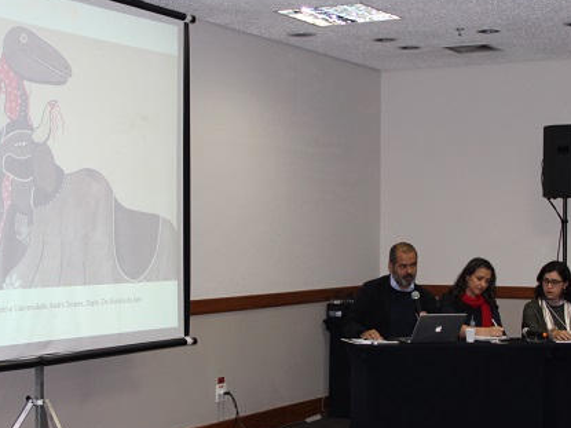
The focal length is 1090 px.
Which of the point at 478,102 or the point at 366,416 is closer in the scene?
the point at 366,416

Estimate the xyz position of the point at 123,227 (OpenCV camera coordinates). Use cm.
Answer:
(-84, 7, 561)

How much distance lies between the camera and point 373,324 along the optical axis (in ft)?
22.2

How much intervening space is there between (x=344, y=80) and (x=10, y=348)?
438 centimetres

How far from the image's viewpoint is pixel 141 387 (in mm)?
6520

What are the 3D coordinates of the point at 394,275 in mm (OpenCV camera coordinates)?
(677, 386, 6789)

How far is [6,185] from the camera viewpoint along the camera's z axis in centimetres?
495

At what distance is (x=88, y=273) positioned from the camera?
17.7 feet

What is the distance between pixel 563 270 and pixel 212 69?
2.56 m

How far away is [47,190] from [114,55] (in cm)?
85

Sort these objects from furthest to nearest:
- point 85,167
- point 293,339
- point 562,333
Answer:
point 293,339 → point 562,333 → point 85,167

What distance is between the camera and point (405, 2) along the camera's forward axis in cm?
629

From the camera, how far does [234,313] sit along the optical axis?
7.26 meters

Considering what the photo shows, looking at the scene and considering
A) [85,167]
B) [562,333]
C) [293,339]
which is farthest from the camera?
[293,339]

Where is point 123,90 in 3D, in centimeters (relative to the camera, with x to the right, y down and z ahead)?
(-84, -64, 564)

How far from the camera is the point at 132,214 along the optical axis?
5.67m

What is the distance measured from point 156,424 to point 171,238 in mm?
1378

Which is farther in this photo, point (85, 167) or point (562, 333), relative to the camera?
point (562, 333)

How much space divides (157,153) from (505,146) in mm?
3736

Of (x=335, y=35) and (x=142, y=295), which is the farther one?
(x=335, y=35)

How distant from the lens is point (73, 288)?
5.28 meters

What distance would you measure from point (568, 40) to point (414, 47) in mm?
1078

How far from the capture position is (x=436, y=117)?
894 cm
